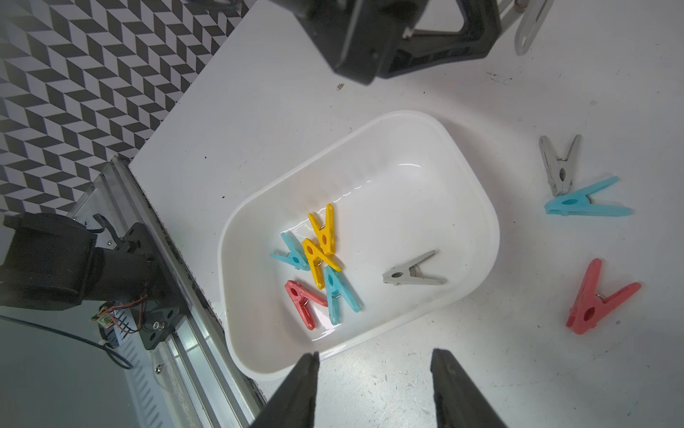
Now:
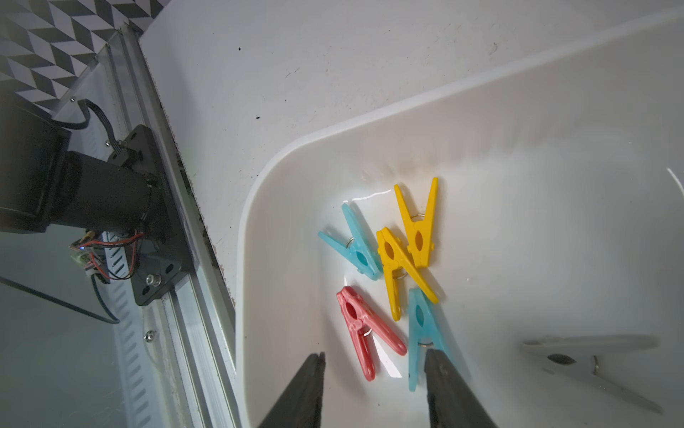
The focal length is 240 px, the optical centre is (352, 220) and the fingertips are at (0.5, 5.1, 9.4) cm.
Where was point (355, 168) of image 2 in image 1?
[285, 210]
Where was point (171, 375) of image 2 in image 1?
[179, 391]
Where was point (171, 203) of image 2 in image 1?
[166, 270]
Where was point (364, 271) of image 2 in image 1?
[299, 267]
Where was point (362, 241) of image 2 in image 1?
[295, 250]
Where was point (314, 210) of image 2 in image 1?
[265, 241]
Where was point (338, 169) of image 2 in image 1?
[275, 213]
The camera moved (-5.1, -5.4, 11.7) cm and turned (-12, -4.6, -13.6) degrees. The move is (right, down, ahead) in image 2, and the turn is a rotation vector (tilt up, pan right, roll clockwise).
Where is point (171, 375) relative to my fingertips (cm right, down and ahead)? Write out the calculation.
Match in image 1: (179, 391)
Lens distortion: small
Corrected for the turn = (179, 391) rotated by (12, 4.6, 13.6) degrees = (197, 283)
Parallax in y = 283 - 375 = -92 px
Pixels from centre = 283 - 220 = 63 px
Depth = (focal length * move down - pixels from centre * move ahead) / parallax = (240 * (-5.4) - 63 * 11.7) / (-92) = (-1296 - 737.1) / (-92) = -2033.1 / (-92) = 22.1 cm
Right of the camera: about -16.8 cm
Down from the camera: about 13.2 cm
From the fingertips = (right, down, depth) - fingertips = (-16.8, 13.2, 22.1) - (0.5, 5.1, 9.4) = (-17.3, 8.1, 12.7) cm
Would closing now pinch that exact spot? no
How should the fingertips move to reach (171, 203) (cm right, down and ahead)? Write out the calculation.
Match in image 1: (166, 270)
Lens distortion: small, but non-square pixels can throw off triangulation
Estimated depth: about 25.1 cm
Right of the camera = (x - centre x) * depth / focal length = (171 - 352) * 25.1 / 240 = -18.9 cm
Down from the camera = (y - centre y) * depth / focal length = (203 - 220) * 25.1 / 240 = -1.8 cm
From the fingertips = (right, down, depth) - fingertips = (-18.9, -1.8, 25.1) - (0.5, 5.1, 9.4) = (-19.4, -6.9, 15.7) cm
Would closing now pinch that exact spot? no
